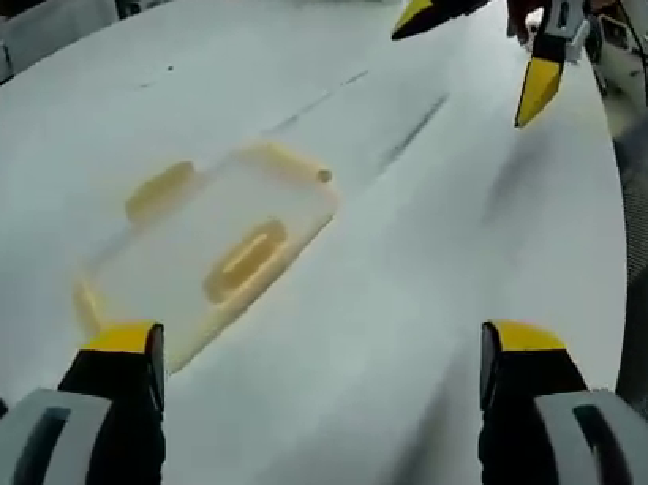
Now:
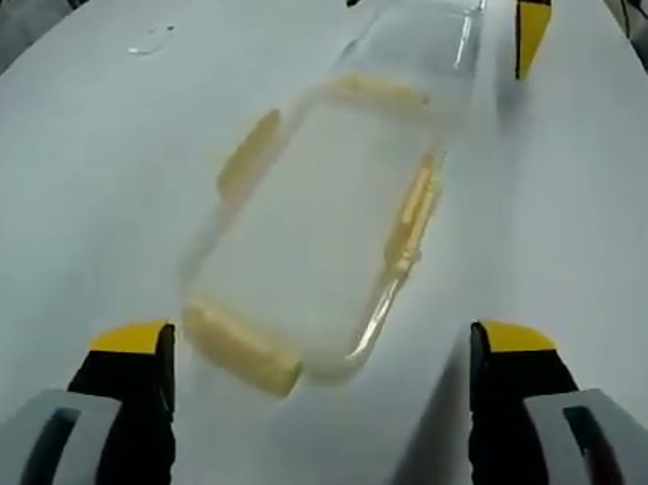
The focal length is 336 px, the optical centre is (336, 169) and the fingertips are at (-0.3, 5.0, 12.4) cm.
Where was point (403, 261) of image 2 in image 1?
[234, 301]
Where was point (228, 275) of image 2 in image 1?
[115, 281]
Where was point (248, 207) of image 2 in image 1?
[151, 233]
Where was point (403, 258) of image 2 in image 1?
[234, 298]
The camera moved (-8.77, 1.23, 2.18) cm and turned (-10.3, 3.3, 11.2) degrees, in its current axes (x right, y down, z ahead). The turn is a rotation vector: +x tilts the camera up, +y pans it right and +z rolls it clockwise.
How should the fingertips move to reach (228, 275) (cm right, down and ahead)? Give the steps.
Same point in image 1: (115, 281)
Lens distortion: too large to triangulate
Depth ≈ 16.5 cm
Right of the camera ≈ -5.7 cm
Down from the camera ≈ 5.6 cm
Offset = (right, down, depth) - fingertips = (-5.7, 5.6, 16.5) - (-0.3, 5.0, 12.4) = (-5.4, 0.6, 4.1) cm
Is that point where the fingertips would close? no
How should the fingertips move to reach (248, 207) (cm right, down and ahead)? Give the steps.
Same point in image 1: (151, 233)
Lens distortion: too large to triangulate
Depth ≈ 19.1 cm
Right of the camera = (x - centre x) * depth / focal length = (248 - 336) * 19.1 / 336 = -5.0 cm
Down from the camera = (y - centre y) * depth / focal length = (207 - 169) * 19.1 / 336 = 2.2 cm
Offset = (right, down, depth) - fingertips = (-5.0, 2.2, 19.1) - (-0.3, 5.0, 12.4) = (-4.7, -2.8, 6.7) cm
Is that point where the fingertips would close? no
